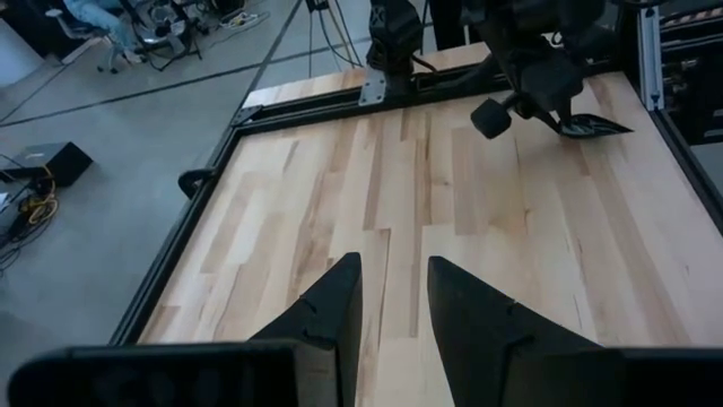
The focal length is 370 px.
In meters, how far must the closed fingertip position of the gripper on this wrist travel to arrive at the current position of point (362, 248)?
0.400

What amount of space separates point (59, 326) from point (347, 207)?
6.838 ft

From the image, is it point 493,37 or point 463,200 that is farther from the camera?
point 463,200

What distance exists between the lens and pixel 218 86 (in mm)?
3169

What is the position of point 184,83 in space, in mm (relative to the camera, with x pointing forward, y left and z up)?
(3431, 1700, 1168)

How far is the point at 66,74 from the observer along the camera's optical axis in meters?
4.503

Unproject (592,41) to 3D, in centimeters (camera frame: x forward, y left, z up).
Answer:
(42.3, -26.6, 19.3)

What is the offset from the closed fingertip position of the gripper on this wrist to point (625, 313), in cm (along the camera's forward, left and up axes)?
(24.9, -24.8, -8.7)

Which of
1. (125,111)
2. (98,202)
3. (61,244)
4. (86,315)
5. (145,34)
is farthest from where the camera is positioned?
(145,34)

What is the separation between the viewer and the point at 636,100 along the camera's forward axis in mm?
534

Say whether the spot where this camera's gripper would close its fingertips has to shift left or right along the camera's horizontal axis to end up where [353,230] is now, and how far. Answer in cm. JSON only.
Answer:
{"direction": "left", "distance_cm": 2.7}

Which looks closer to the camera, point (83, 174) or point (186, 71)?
point (83, 174)

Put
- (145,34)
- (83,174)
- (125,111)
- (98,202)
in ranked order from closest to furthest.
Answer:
(98,202) → (83,174) → (125,111) → (145,34)

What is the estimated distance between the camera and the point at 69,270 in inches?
83.02

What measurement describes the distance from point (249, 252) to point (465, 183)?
1.127 ft

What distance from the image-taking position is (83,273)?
2064 millimetres

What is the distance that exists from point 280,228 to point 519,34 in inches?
16.55

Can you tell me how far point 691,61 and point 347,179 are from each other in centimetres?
56.2

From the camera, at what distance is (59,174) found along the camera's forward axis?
2714mm

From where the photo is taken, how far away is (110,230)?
2257 mm

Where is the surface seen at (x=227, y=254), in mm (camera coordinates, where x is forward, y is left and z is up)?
(577, 216, -76)

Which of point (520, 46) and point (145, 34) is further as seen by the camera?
point (145, 34)

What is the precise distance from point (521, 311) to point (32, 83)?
244.33 inches

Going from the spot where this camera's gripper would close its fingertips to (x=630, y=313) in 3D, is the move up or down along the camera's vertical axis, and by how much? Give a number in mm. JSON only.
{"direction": "down", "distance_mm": 86}

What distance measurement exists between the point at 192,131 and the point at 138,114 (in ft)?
2.920

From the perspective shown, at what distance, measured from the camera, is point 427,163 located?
0.577 meters

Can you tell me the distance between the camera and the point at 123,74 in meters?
4.052
